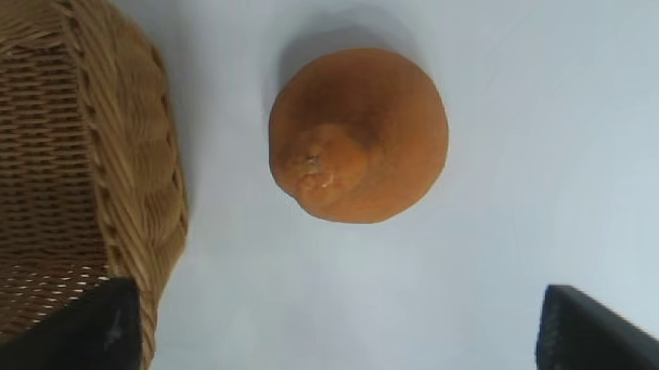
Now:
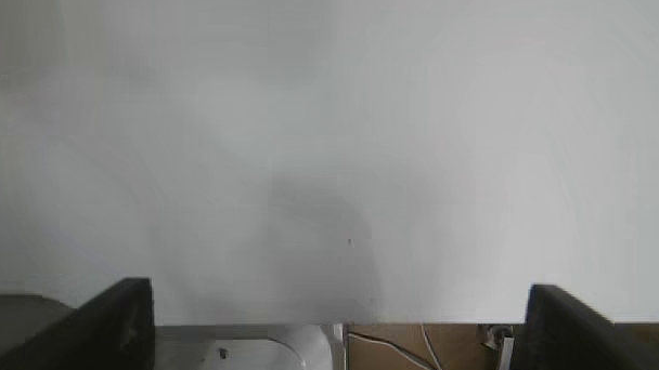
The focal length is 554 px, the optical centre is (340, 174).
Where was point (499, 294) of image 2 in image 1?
out of view
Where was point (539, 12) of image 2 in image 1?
out of view
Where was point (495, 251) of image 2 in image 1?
out of view
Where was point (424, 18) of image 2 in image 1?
hidden
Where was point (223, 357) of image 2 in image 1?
out of view
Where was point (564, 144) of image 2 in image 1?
out of view
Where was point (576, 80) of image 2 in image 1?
out of view
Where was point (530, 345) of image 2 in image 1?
on the gripper
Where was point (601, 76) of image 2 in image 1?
out of view
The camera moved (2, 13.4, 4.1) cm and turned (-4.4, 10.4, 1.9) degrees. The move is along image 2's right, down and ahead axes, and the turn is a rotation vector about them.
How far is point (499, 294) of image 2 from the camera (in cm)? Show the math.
In image 1: out of view, so can't triangulate
Depth by eye ≈ 30.8 cm
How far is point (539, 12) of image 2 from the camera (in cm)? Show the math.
In image 1: out of view, so can't triangulate
Depth by eye ≈ 26.9 cm
